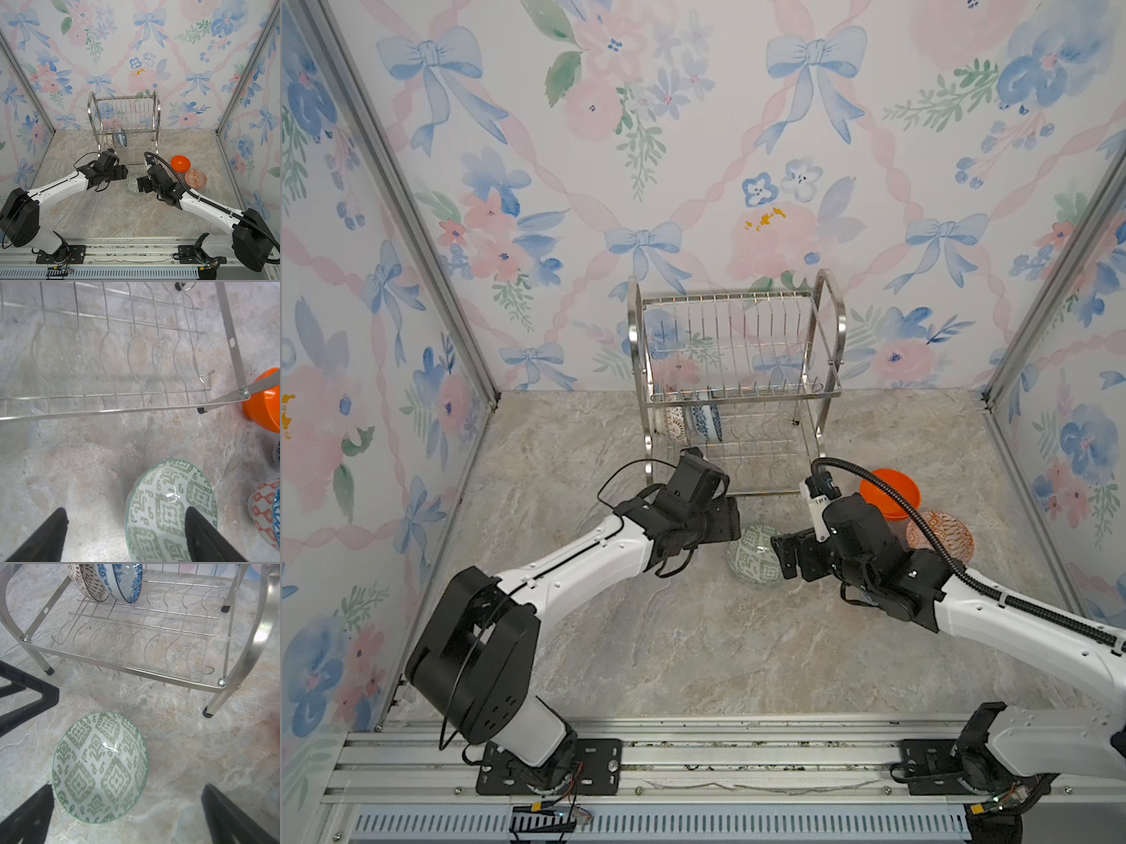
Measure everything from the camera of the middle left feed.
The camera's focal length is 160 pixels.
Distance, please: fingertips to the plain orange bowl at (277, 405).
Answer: 14.6 in
